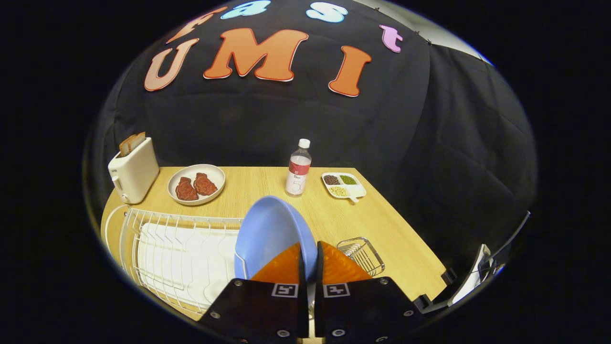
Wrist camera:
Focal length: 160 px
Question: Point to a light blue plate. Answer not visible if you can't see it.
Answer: (269, 231)

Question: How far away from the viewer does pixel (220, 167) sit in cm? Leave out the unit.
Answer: 47.4

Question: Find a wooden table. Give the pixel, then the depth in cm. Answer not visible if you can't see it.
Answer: (391, 234), 36.2 cm

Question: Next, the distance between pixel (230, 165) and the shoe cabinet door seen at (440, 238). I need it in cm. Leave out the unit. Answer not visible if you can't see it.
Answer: not visible

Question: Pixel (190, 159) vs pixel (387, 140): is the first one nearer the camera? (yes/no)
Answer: Yes.

